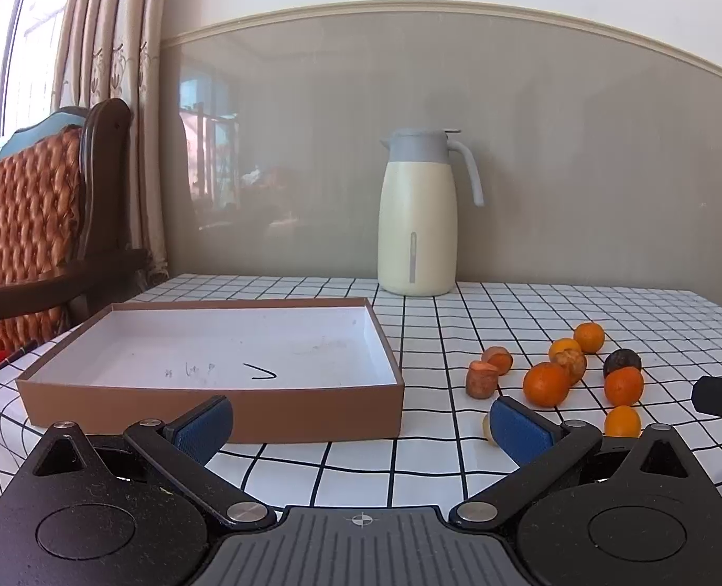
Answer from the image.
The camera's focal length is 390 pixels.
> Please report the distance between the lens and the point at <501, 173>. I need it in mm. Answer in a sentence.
Along the camera's viewing axis, the point at <501, 173> is 689 mm out.
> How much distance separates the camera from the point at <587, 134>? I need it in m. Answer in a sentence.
The point at <587, 134> sits 0.640 m from the camera.
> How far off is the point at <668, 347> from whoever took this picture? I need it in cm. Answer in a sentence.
In this image, the depth of the point at <668, 347> is roughly 40.0 cm.
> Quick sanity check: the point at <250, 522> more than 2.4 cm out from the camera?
yes
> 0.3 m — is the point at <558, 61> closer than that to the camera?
no
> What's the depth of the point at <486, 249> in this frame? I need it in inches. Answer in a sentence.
The camera is separated from the point at <486, 249> by 28.6 in.
